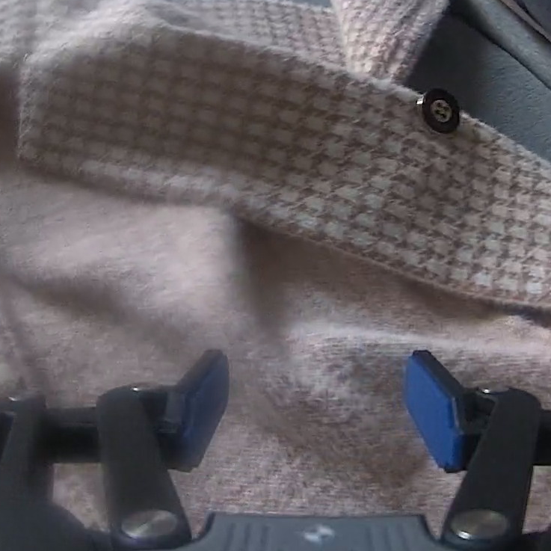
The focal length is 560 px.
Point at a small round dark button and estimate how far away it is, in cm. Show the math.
Pixel: (438, 106)
Edges: (430, 89), (451, 131)
Size in the image = sqrt((451 - 430)**2 + (131 - 89)**2) = 47 px
True size ~ 3.0 cm
Depth = focal length * true size / size in the image = 560 * 3.0 / 47 = 35.7 cm
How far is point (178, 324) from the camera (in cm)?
25.6
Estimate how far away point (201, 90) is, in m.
0.316
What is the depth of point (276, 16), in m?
0.451
